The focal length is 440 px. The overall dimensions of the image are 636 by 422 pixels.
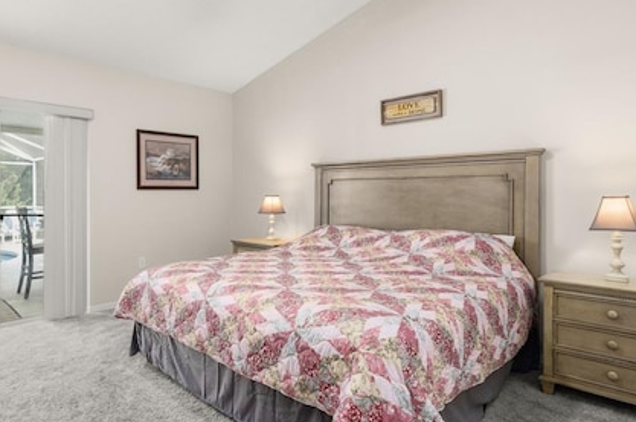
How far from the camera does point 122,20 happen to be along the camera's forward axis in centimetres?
350

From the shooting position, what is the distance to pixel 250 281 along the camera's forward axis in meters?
2.50

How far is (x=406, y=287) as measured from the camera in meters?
2.50

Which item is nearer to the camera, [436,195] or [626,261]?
[626,261]

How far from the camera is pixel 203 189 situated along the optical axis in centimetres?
509

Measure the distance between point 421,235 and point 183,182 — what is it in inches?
108

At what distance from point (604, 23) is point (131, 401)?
3.76 meters

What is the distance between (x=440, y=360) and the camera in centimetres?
189

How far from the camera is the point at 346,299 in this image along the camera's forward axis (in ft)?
7.03

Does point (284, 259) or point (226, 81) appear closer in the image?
point (284, 259)

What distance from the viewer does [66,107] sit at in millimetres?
3787

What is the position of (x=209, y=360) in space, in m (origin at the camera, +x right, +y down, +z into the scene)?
(-0.61, 0.83, 2.37)

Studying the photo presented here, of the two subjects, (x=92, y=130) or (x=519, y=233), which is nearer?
(x=519, y=233)

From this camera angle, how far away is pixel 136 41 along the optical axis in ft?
12.6

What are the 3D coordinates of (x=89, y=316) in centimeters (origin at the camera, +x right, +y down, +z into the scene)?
(-222, 102, 394)

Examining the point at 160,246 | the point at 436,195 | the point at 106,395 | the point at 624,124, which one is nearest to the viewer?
the point at 106,395

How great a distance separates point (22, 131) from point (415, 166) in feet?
11.8

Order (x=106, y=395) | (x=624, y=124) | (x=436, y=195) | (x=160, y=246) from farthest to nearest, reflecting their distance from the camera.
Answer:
1. (x=160, y=246)
2. (x=436, y=195)
3. (x=624, y=124)
4. (x=106, y=395)

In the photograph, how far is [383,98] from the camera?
162 inches

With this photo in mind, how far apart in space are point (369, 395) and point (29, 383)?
87.5 inches

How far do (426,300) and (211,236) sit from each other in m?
3.52

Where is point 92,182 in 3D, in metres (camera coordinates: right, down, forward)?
(-2.25, -0.29, 4.06)

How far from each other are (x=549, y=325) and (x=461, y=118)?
1.69 metres
